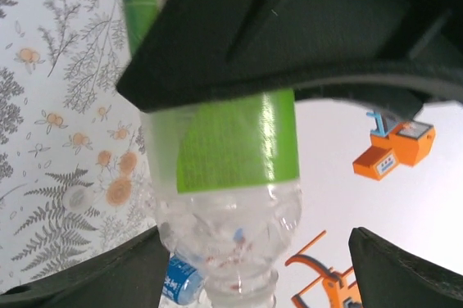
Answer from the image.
Tapping the small whitish plastic screw cap at (77, 199) on its right side as the camera sees it: will that move the small whitish plastic screw cap at (77, 199) away from the bottle at (223, 157)?
A. yes B. no
A
If this photo were rotated 180 degrees, would the small whitish plastic screw cap at (77, 199) end up right of centre?
A. no B. yes
B
Stretching a string straight from the camera to each, which of the small whitish plastic screw cap at (77, 199) or the bottle at (223, 157) needs less string?
A. the bottle B. the small whitish plastic screw cap
A
In a depth map coloured red for near and blue for far, would the bottle at (223, 157) be bluer than the small whitish plastic screw cap at (77, 199)?
A. no B. yes
A
